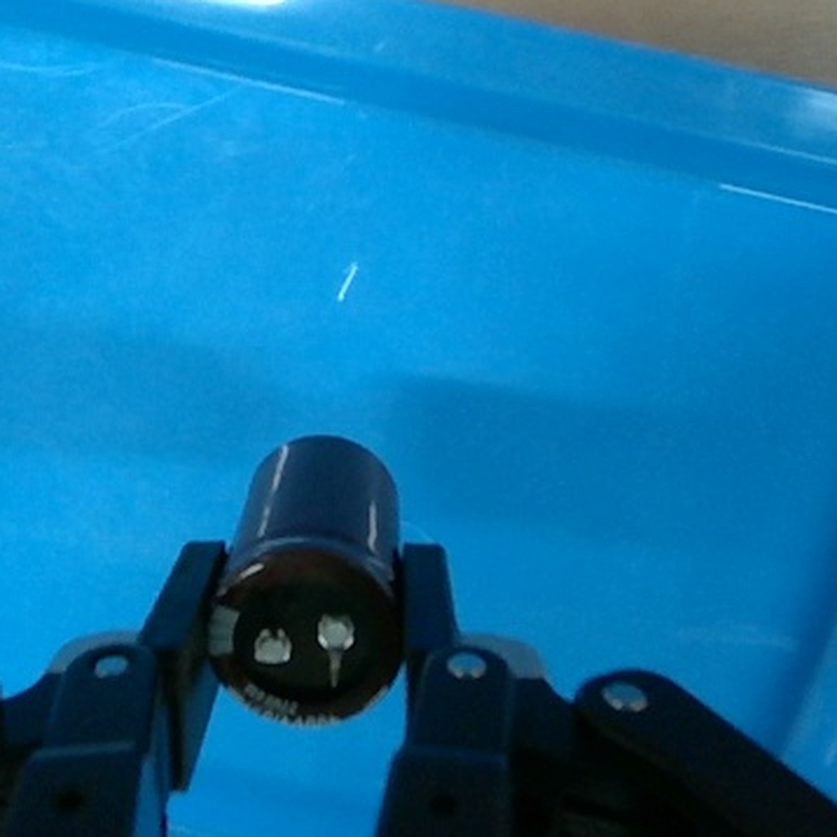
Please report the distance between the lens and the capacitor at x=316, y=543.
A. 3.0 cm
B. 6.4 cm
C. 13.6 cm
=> C
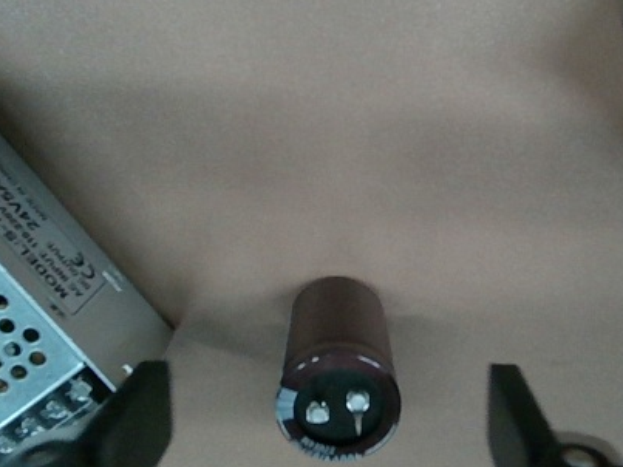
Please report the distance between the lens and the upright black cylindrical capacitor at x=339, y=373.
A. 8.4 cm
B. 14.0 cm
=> B
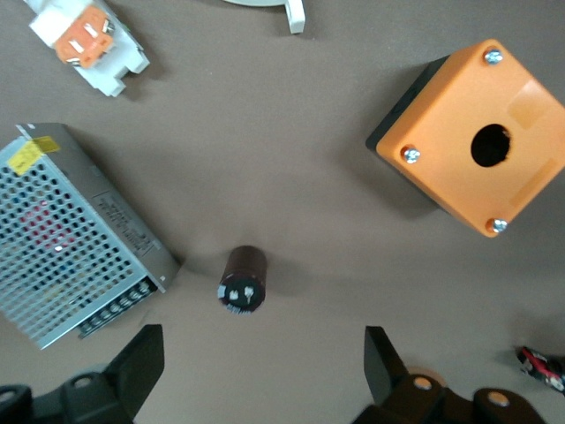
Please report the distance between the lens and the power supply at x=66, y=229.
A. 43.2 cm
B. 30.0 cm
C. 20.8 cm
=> C
